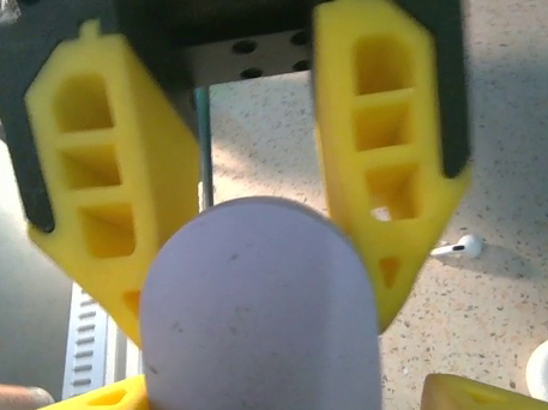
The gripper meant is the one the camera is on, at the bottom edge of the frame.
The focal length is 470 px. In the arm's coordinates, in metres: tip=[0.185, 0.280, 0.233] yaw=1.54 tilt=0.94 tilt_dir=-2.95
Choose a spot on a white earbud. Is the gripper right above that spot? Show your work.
White earbud: at (458, 248)
Spot straight below the gripper: (295, 399)
Error right in the image ≈ 0.051 m
Error up in the image ≈ 0.110 m
Image right, in the arm's axes = (cos(yaw), sin(yaw)) = (cos(1.54), sin(1.54)) = (0.031, 1.000)
Image up, in the arm's axes = (-sin(yaw), cos(yaw)) = (-1.000, 0.031)
Move = error right × image right + error up × image up = 0.051 × (0.031, 1.000) + 0.110 × (-1.000, 0.031) = (-0.108, 0.054) m
New position = tip + move = (0.185, 0.280) + (-0.108, 0.054) = (0.077, 0.334) m
Length of the move = √((-0.108)² + 0.054²) = 0.121 m
Lined up (within 0.02 m)? 0.121 ≥ 0.02, so no
